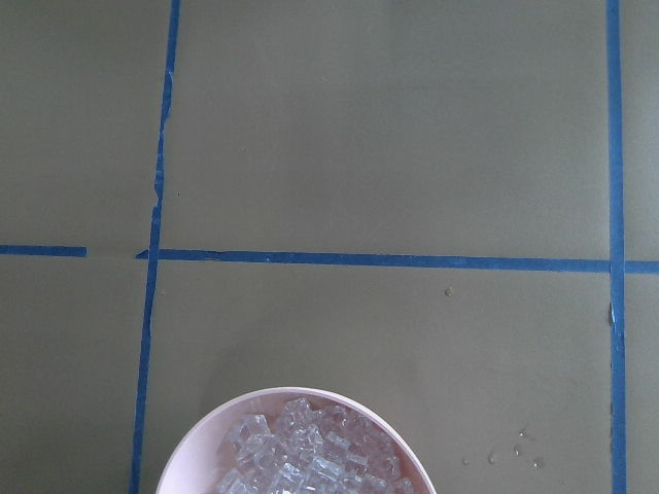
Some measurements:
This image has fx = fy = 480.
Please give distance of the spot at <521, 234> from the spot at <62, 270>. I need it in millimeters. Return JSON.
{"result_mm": 433}
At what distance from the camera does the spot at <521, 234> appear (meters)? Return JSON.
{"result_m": 0.396}
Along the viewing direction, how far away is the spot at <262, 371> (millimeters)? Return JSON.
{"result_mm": 424}
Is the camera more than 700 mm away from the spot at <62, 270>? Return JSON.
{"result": false}
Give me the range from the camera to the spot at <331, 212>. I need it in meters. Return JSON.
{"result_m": 0.427}
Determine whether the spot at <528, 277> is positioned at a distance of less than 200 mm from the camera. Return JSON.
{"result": false}
